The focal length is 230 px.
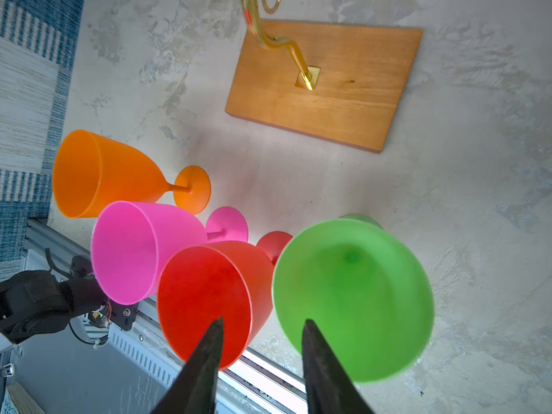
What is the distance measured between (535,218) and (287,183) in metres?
0.246

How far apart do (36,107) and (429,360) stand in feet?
2.814

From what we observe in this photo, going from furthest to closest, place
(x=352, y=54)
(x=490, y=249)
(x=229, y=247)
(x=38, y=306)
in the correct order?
(x=38, y=306) → (x=352, y=54) → (x=490, y=249) → (x=229, y=247)

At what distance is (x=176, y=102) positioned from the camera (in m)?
0.386

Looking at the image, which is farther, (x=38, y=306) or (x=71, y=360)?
(x=71, y=360)

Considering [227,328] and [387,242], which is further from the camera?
[227,328]

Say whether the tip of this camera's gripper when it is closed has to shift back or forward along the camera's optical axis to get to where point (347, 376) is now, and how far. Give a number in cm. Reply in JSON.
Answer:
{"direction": "back", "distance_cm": 2.6}

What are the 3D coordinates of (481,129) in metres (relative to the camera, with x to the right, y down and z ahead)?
(0.206, -0.073, 0.247)

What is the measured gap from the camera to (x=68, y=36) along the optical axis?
0.536 meters

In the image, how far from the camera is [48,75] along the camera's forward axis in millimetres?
519

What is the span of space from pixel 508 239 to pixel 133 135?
1.795ft

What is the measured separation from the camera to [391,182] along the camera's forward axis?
0.898ft

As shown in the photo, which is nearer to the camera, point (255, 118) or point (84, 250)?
point (255, 118)

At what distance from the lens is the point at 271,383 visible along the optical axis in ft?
1.053

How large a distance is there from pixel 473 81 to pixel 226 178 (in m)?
0.306

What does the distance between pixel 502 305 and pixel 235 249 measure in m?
0.264

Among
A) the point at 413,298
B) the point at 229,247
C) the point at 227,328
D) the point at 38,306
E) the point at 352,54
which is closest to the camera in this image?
the point at 413,298

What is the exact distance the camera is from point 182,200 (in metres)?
0.372

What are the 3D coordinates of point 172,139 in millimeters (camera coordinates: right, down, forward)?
(-178, -108, 388)

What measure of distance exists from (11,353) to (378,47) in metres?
0.990

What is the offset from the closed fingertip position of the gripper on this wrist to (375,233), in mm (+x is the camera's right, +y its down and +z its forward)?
(64, -35, 45)

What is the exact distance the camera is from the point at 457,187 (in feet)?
0.832

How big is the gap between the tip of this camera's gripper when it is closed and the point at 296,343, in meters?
0.056

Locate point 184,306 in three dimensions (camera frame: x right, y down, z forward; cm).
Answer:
(-7.9, 8.0, 19.6)

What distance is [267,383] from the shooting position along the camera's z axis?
32.3cm

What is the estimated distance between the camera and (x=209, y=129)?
1.185ft

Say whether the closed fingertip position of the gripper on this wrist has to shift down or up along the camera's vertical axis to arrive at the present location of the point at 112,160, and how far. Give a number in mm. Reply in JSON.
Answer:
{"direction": "up", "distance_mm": 91}
